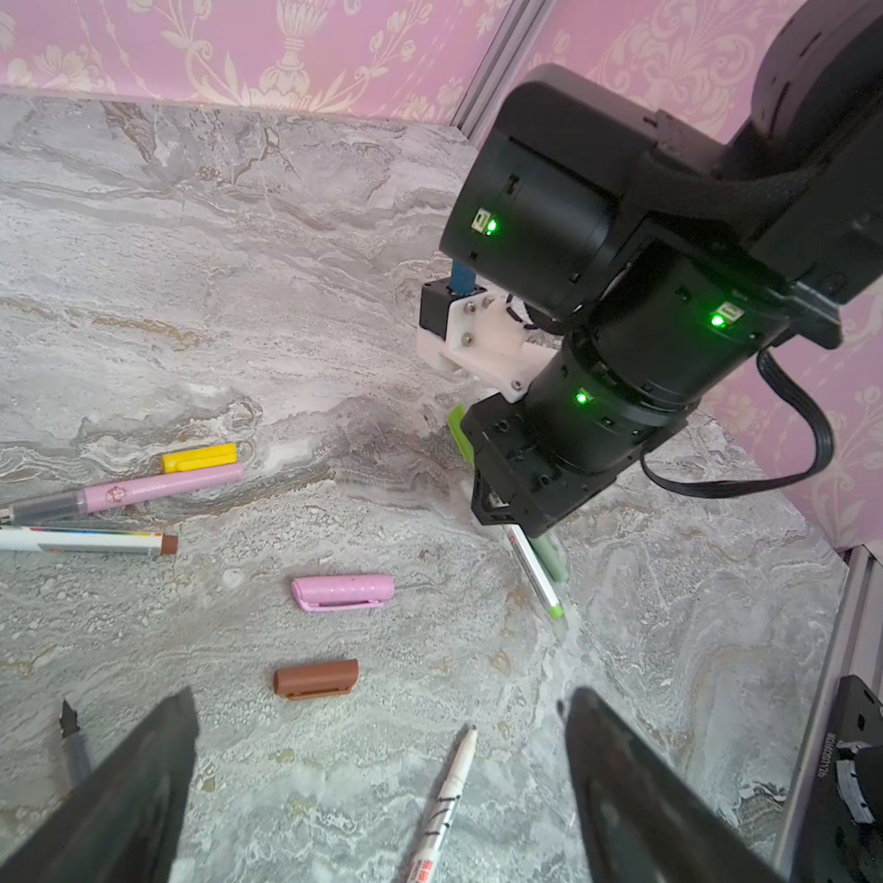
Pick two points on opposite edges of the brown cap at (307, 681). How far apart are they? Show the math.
Real size ≈ 4.2 cm
Opposite edges: (274, 686), (358, 675)
Apparent size = √((358 − 274)² + (686 − 675)²) = 85 px
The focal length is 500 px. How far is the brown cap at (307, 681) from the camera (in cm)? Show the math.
Distance from the camera = focal length × real size ÷ apparent size = 500 × 4.2 ÷ 85 = 24.7 cm
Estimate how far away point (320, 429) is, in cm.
33.7
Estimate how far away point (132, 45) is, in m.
0.436
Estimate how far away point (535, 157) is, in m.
0.169
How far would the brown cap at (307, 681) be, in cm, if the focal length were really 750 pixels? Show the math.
Distance from the camera = focal length × real size ÷ apparent size = 750 × 4.2 ÷ 85 = 37.1 cm
